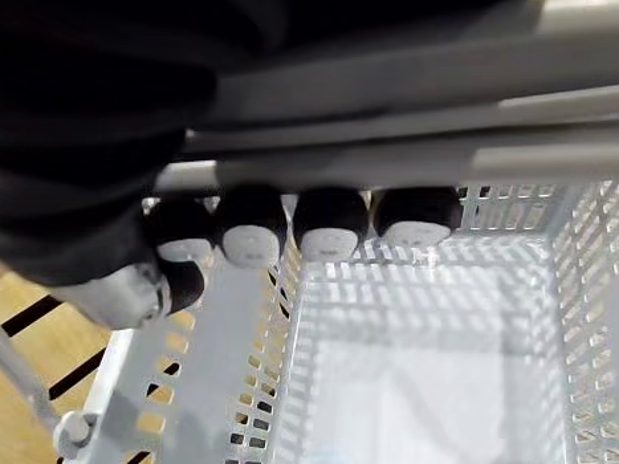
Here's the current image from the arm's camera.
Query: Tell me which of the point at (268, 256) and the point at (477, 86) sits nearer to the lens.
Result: point at (477, 86)
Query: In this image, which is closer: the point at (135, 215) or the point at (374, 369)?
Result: point at (135, 215)
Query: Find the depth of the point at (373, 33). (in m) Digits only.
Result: 0.065
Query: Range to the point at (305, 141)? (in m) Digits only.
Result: 0.079
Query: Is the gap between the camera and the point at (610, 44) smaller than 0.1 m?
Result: Yes.
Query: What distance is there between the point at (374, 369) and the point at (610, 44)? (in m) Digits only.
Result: 0.306
